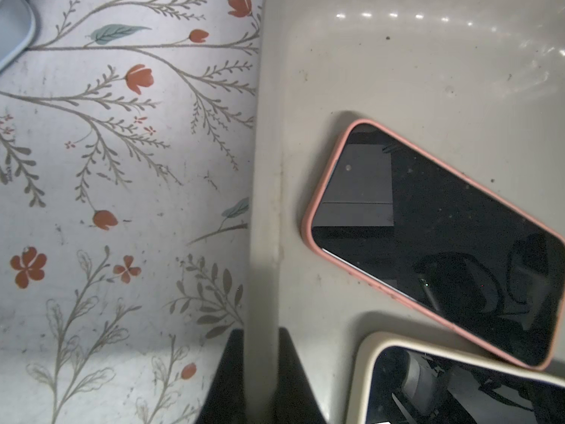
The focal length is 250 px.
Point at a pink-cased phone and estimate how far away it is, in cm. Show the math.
Pixel: (412, 304)
Opposite edges: (409, 307), (482, 185)
Apparent size = √((482 − 409)² + (307 − 185)²) = 142 px
Physical size ≈ 6.9 cm
Depth = focal length × physical size ÷ apparent size = 250 × 6.9 ÷ 142 = 12.1 cm
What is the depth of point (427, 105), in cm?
14.0
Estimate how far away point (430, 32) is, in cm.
14.6
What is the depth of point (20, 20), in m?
0.13
